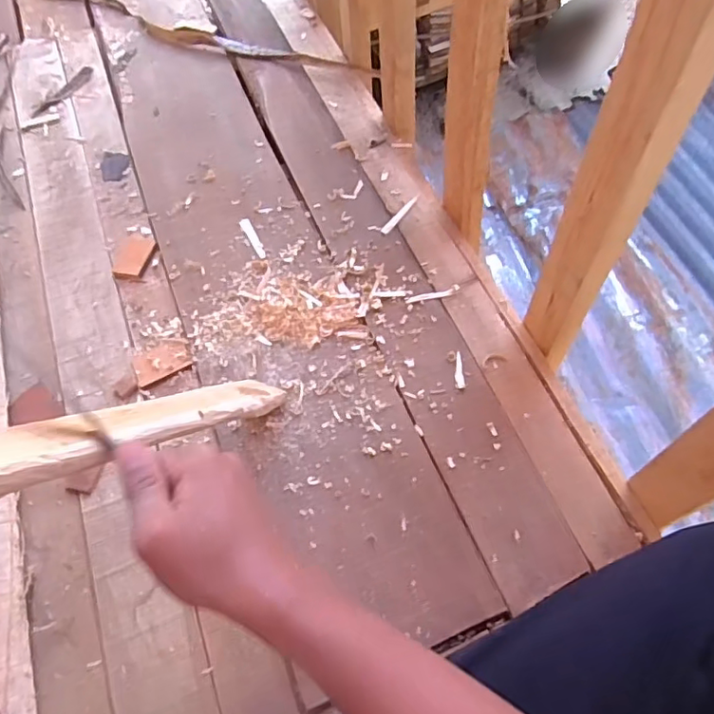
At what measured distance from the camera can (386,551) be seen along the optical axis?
54.8 centimetres

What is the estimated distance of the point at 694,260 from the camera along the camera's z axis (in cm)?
125.9

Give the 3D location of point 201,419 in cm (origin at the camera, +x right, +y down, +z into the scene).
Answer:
(-12.3, 4.9, 45.6)

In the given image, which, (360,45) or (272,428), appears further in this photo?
(360,45)

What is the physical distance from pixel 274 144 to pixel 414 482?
529 millimetres

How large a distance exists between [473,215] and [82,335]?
1.657 ft

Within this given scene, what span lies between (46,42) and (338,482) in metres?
0.95

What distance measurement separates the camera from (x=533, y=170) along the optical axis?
1292 millimetres

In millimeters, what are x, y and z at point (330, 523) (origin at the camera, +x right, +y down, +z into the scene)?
(-25, 162, 561)

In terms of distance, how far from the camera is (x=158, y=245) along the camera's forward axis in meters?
0.76

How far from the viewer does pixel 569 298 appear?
22.16 inches

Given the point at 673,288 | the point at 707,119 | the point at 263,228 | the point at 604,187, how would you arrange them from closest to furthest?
the point at 604,187 → the point at 263,228 → the point at 673,288 → the point at 707,119

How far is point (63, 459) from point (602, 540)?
0.47 metres

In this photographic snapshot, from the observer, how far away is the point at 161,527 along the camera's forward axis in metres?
0.31

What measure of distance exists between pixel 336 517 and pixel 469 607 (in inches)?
5.77

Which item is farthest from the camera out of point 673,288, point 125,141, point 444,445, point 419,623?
point 673,288

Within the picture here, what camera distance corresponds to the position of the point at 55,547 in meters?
0.57

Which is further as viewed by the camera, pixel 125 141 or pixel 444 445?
pixel 125 141

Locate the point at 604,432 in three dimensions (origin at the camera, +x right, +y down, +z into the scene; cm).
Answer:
(47.0, 14.3, 109.3)

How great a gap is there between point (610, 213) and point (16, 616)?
0.62 m

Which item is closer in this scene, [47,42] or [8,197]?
[8,197]

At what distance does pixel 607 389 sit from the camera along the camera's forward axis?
1121 mm

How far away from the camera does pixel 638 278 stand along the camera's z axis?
1.18 metres
